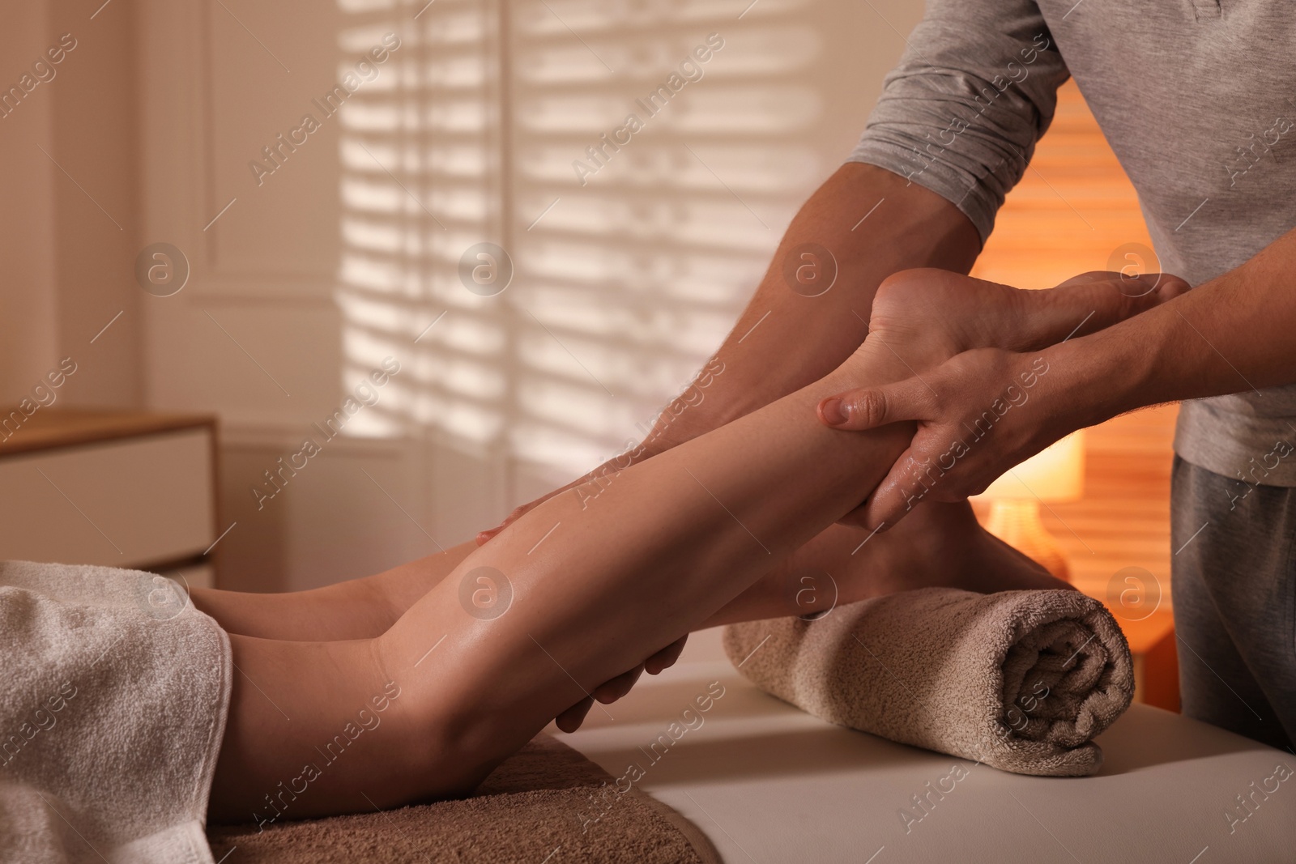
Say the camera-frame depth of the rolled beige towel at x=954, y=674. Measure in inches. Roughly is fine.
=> around 41 in
